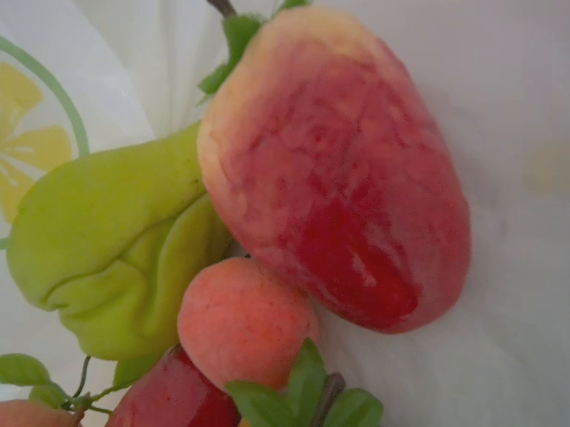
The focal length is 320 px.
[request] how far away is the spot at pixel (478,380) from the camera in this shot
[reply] about 84 millimeters
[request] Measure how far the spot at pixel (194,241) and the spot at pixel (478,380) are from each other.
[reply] about 83 millimeters
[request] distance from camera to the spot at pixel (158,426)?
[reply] about 82 millimeters
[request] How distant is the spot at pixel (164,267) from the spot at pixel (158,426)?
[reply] about 41 millimeters
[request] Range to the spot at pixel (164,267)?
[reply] about 86 millimeters
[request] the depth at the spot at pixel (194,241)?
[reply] about 91 millimeters
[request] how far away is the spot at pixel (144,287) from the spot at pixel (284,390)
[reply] about 47 millimeters
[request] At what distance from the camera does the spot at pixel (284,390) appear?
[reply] about 85 millimeters
